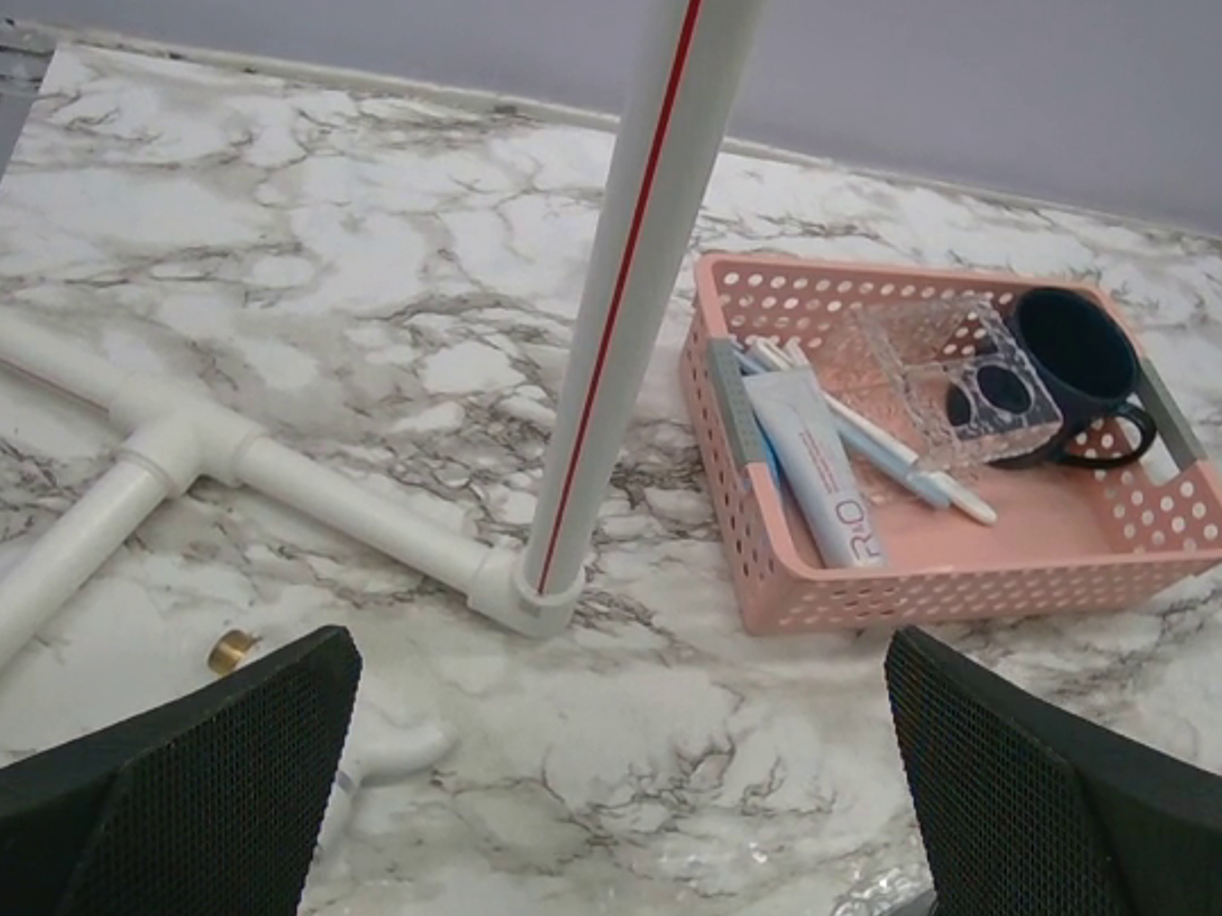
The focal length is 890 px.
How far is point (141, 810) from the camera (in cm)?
8.8
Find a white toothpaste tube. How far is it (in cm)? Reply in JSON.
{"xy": [785, 400], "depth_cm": 52.5}
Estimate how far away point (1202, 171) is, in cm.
79.7
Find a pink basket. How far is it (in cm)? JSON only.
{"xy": [1084, 538], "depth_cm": 57.1}
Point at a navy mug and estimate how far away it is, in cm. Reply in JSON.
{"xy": [1084, 357], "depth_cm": 57.0}
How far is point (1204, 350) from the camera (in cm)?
73.2
